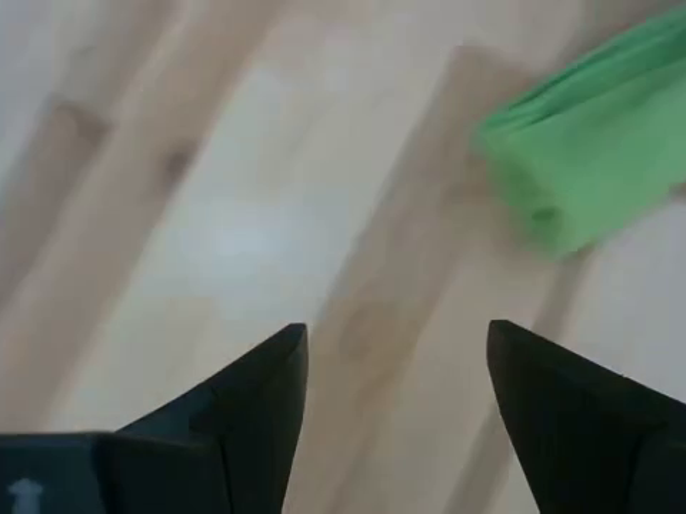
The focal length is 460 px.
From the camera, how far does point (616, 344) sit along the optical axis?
0.678 feet

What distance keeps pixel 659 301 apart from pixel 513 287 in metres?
0.068

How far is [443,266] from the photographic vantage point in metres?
0.213

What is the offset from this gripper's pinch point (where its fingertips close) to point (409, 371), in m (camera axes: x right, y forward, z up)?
(0.018, 0.100, -0.032)

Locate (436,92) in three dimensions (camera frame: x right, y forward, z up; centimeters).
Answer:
(4.5, 22.1, 7.9)

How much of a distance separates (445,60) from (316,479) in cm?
20.5

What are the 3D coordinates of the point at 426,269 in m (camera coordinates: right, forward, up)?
(0.039, 0.213, -0.006)

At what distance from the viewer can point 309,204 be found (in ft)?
0.716

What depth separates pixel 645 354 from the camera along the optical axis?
0.206m

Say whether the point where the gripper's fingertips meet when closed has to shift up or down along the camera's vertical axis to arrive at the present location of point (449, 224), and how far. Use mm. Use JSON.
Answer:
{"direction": "up", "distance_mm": 35}

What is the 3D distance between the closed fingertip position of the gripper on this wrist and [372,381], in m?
0.106

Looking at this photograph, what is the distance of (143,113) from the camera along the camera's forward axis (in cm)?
22.6

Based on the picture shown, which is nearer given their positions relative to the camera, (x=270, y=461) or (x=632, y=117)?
(x=270, y=461)

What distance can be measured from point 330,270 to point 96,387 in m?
0.121

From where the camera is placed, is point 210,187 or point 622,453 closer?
point 622,453

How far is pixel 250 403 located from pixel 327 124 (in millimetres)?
176

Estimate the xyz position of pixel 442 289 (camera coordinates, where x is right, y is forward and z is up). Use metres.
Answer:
(0.046, 0.212, -0.015)

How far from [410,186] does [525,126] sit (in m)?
0.060

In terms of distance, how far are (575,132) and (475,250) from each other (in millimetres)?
71

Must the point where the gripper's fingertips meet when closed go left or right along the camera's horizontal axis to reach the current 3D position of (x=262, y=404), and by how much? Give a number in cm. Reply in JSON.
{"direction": "left", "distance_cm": 2.5}

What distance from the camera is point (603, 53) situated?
8.40 inches

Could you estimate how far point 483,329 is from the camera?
21.0 centimetres

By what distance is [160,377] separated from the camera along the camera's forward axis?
0.214 metres

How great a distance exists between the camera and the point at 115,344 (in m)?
0.216
